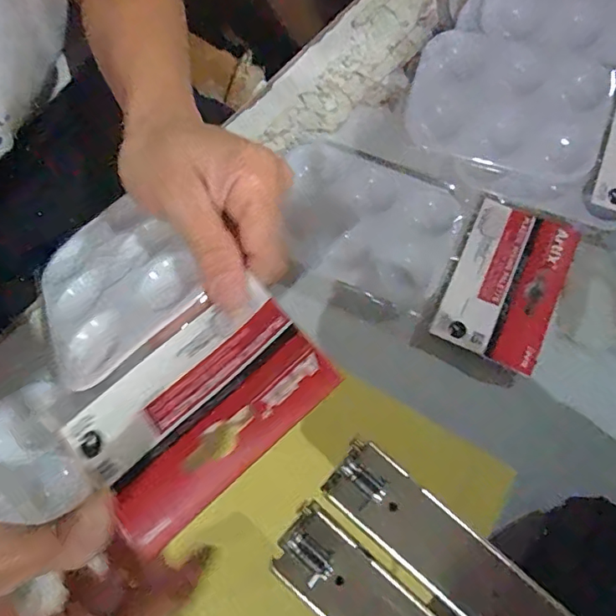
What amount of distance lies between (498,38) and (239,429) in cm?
31.7

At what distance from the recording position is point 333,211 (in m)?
0.332

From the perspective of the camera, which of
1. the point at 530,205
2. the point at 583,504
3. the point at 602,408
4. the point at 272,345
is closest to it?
the point at 272,345

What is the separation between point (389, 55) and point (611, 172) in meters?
0.178

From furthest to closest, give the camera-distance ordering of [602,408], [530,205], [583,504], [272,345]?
[530,205]
[602,408]
[583,504]
[272,345]

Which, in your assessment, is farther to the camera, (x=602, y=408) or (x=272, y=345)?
(x=602, y=408)

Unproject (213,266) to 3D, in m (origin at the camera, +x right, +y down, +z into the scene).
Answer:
(-0.039, -0.017, 0.212)

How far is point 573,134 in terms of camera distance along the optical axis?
0.331 meters

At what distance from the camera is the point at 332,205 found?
1.095ft

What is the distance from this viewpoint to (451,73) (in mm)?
349

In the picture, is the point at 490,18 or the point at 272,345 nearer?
the point at 272,345

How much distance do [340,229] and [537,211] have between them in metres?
0.129

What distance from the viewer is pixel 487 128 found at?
1.121 ft

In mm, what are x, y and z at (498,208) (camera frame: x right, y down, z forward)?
(124, -64, 333)

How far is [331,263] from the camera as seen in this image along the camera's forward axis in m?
0.320

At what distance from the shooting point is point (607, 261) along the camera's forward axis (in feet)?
1.084

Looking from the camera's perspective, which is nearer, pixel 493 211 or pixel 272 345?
pixel 272 345

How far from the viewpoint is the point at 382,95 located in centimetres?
37.1

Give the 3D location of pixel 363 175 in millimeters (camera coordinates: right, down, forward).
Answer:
(37, -89, 343)

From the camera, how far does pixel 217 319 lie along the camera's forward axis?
0.697 ft

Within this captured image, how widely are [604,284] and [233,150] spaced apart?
0.250 metres

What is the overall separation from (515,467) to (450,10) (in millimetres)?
332

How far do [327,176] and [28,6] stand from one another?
0.617 feet
